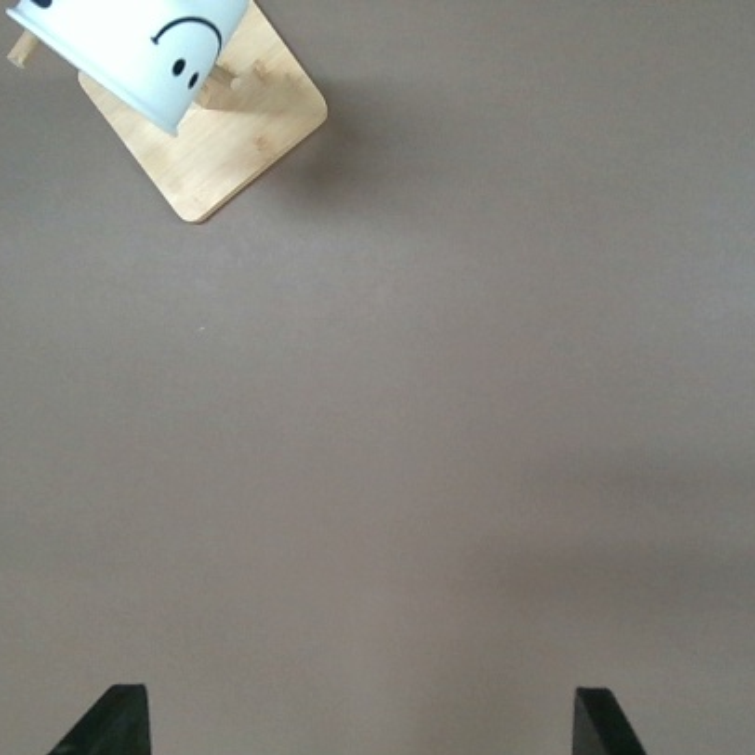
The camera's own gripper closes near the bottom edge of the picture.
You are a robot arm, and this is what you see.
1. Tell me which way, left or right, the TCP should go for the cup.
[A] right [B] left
B
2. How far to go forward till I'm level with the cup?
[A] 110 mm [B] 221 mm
B
